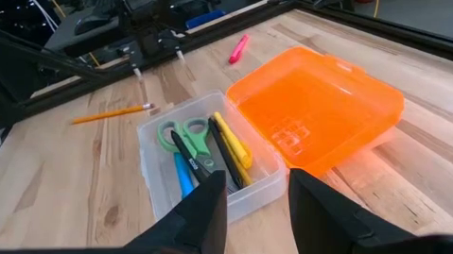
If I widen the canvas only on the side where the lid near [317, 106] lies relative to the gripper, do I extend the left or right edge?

right

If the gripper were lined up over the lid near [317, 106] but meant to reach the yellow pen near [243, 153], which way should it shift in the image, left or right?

left

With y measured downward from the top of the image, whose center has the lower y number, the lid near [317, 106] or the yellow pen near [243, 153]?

the lid

